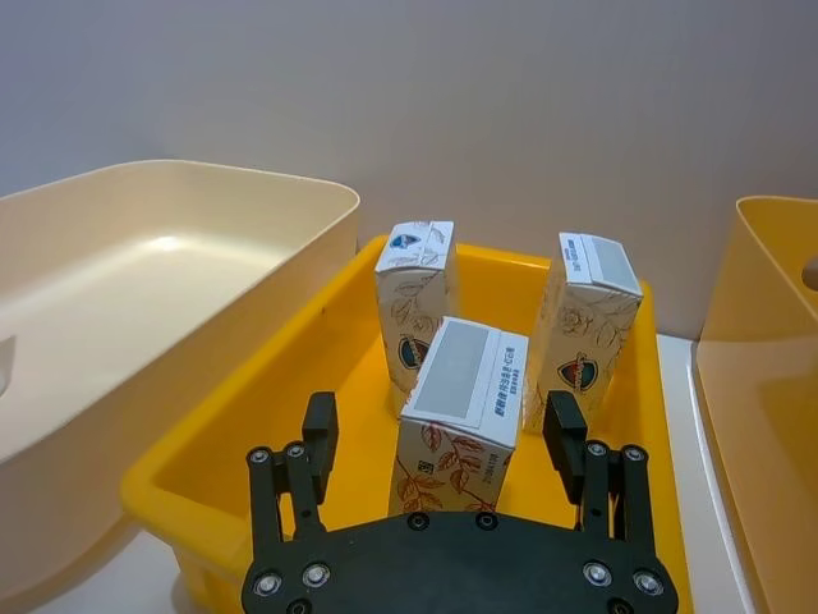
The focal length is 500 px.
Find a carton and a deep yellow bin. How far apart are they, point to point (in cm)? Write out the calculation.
Carton: at (458, 429), depth ≈ 14.9 cm
Deep yellow bin: at (206, 508), depth ≈ 15.9 cm
Difference across the image ≈ 8.4 cm
Depth difference = 15.9 - 14.9 = 1.0 cm
Straight-line distance = sqrt(difference across the image^2 + depth difference^2) = sqrt(8.4^2 + 1.0^2) = 8.5 cm
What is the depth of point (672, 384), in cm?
33.7
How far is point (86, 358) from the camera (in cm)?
34.2
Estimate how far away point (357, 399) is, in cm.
30.5
